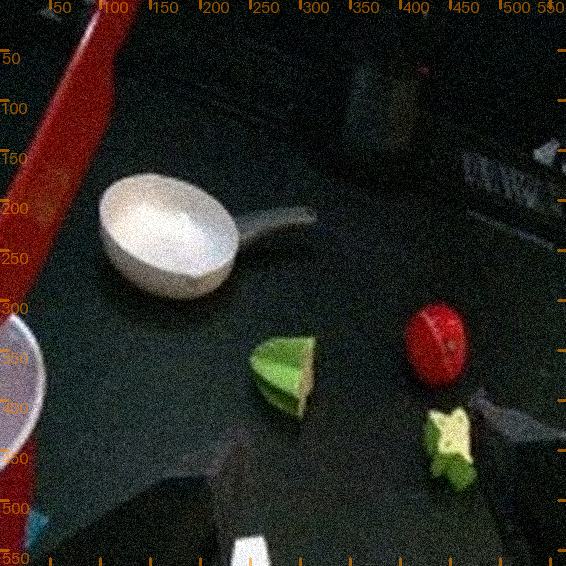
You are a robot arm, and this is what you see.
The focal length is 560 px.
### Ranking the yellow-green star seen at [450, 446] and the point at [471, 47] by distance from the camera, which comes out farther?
point at [471, 47]

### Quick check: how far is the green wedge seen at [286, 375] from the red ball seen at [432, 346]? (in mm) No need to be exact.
136

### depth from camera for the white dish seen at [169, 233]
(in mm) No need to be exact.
561

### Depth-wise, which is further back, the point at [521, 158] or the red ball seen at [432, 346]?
point at [521, 158]

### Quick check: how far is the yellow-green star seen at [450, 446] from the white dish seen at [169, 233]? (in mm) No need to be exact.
307

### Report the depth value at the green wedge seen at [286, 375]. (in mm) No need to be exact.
430

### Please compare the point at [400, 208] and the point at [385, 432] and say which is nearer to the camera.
point at [385, 432]

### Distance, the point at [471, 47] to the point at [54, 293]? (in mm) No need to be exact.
687

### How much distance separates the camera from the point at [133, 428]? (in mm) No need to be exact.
404

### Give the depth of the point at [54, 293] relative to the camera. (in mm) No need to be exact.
478

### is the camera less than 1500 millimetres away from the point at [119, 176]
yes

